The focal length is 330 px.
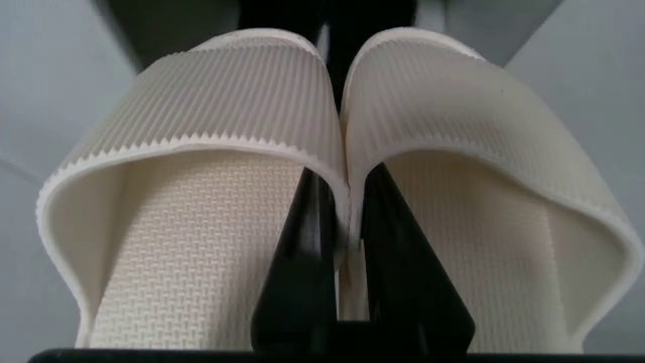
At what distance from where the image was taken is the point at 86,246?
146 millimetres

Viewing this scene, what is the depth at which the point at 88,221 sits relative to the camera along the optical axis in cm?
14.5

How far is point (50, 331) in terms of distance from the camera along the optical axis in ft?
1.977
